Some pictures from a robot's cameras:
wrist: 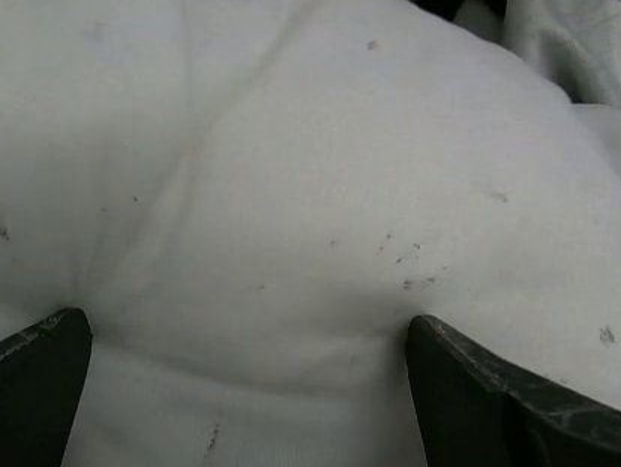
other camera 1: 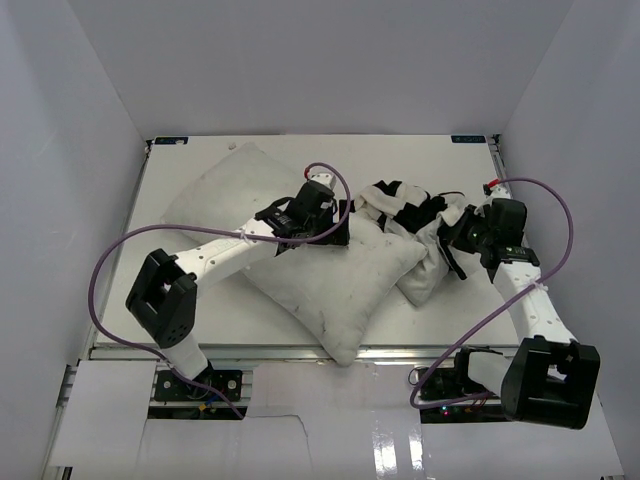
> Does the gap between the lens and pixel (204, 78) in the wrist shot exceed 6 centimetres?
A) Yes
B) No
A
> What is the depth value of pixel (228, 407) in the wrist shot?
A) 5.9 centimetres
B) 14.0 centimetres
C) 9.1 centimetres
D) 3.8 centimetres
B
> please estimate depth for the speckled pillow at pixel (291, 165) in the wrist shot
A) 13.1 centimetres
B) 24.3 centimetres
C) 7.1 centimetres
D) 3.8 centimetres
A
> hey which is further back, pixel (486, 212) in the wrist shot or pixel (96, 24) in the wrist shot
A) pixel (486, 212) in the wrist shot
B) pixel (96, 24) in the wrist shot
A
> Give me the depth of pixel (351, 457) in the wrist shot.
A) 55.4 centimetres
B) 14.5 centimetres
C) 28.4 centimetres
B
